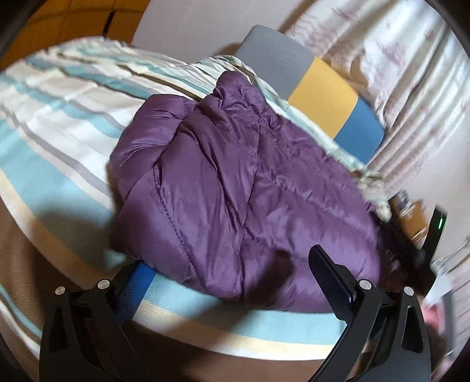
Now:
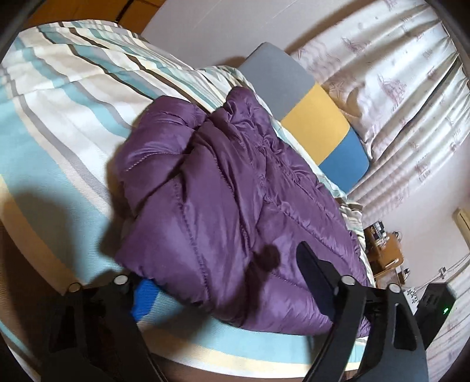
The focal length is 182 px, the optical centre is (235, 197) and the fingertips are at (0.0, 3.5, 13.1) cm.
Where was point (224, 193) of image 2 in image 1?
[204, 173]
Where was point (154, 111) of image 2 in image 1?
[143, 110]
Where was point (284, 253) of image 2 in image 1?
[281, 227]
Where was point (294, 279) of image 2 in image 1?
[294, 253]
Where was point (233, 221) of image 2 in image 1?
[215, 197]
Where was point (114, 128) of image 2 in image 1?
[112, 133]
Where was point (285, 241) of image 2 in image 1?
[282, 215]
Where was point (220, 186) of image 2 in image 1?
[200, 167]
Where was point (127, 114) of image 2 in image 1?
[123, 118]
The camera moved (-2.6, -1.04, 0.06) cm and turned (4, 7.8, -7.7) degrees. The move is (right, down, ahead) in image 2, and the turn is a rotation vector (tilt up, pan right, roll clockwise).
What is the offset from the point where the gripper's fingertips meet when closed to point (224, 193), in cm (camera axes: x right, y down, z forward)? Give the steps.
Match in image 1: (204, 173)
Lens distortion: small
Without the rotation = (204, 173) rotated by (-4, -7.8, 7.7) degrees = (181, 180)
Shift in x = 181 - 224 = -43 px
Pixels from centre = 181 - 235 = -54 px
Depth = (focal length · move right - pixels from centre · move ahead) / shift = (182 · (-2.6) - (-54) · 0.06) / (-43) = (-473.2 - (-3.24)) / (-43) = -469.96 / (-43) = 10.9 cm
Right of the camera = (x - centre x) · depth / focal length = (224 - 235) · 10.9 / 182 = -0.7 cm
Down from the camera = (y - centre y) · depth / focal length = (193 - 197) · 10.9 / 182 = -0.2 cm
From the fingertips = (right, down, depth) - fingertips = (-0.7, -0.2, 10.9) - (0.0, 3.5, 13.1) = (-0.7, -3.7, -2.2) cm
Between the fingers? no
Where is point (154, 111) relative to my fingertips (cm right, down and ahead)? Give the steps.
Match in image 1: (143, 110)
Lens distortion: too large to triangulate
Depth by eye ≈ 16.5 cm
Right of the camera ≈ -8.6 cm
Down from the camera ≈ -9.1 cm
From the fingertips = (right, down, depth) - fingertips = (-8.6, -9.1, 16.5) - (0.0, 3.5, 13.1) = (-8.6, -12.6, 3.4) cm
Between the fingers? no
